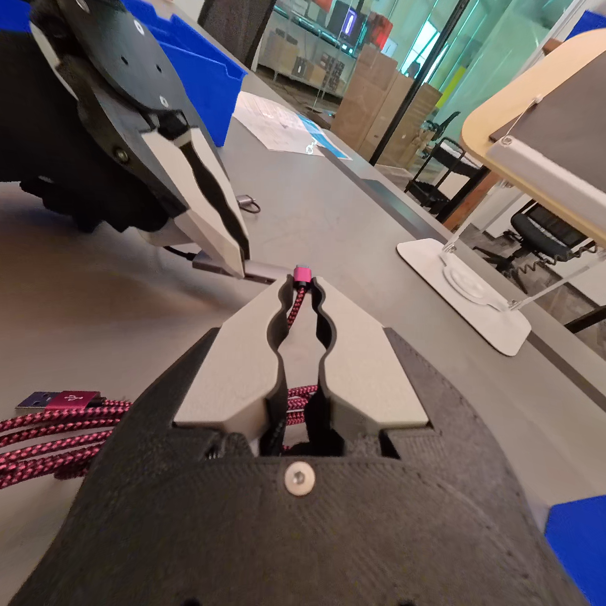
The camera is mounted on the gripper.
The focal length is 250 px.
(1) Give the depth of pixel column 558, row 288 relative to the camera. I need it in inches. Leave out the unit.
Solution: 126.6
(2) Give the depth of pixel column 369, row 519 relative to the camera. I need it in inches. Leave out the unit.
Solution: 1.7
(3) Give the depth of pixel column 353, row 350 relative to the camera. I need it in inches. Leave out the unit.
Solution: 3.3
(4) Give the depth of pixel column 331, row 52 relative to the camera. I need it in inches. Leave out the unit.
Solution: 178.1
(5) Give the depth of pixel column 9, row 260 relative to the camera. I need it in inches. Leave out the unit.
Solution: 6.7
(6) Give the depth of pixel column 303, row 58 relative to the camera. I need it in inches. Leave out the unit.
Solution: 171.9
